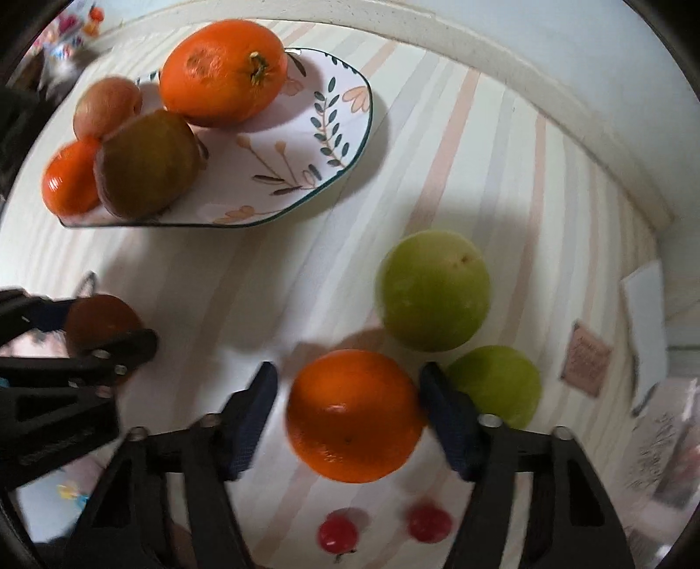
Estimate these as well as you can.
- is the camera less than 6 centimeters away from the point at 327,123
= No
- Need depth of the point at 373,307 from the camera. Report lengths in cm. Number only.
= 14.8
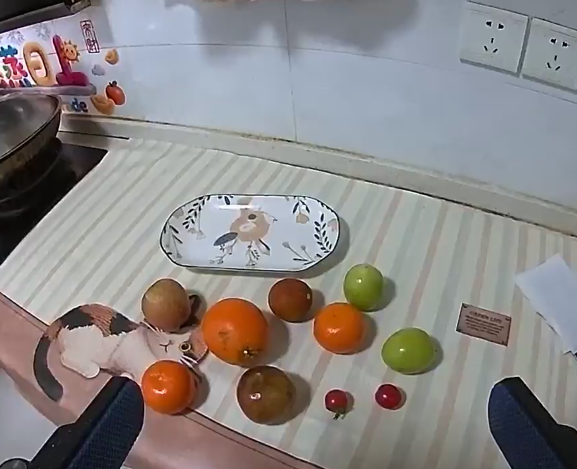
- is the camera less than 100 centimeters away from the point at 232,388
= Yes
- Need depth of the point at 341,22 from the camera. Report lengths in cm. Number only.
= 56.2
